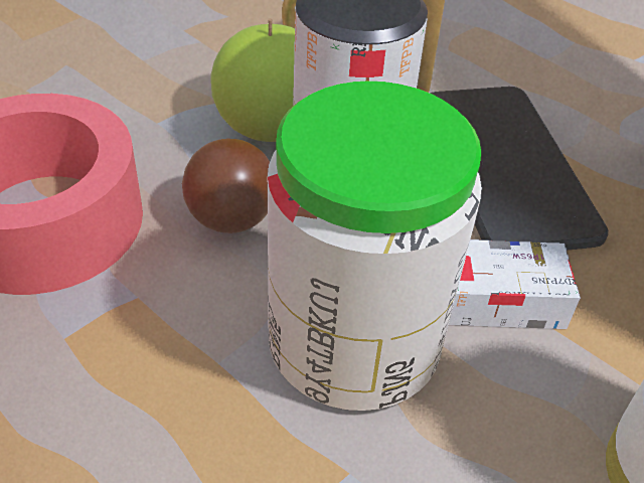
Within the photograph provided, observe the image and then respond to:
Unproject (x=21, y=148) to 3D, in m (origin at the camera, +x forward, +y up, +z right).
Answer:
(0.455, 0.054, -0.173)

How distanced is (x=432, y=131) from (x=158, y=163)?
0.230m

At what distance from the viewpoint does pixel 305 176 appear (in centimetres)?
28.6

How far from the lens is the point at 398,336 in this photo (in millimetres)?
328

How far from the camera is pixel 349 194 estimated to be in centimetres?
28.1

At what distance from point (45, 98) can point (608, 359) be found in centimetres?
33.6

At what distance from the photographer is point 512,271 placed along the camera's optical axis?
401mm

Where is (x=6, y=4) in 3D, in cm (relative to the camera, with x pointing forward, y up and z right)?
(61.1, 18.4, -24.5)

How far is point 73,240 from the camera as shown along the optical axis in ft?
1.299

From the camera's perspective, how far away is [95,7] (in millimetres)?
614

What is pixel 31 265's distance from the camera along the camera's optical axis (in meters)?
0.395

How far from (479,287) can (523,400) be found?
0.190ft

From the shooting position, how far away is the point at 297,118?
0.310 meters

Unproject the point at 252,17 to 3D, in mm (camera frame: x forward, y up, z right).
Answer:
(613, 173, -54)

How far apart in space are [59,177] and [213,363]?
0.555ft

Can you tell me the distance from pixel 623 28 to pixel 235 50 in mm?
331

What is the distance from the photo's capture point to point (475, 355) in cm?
39.6
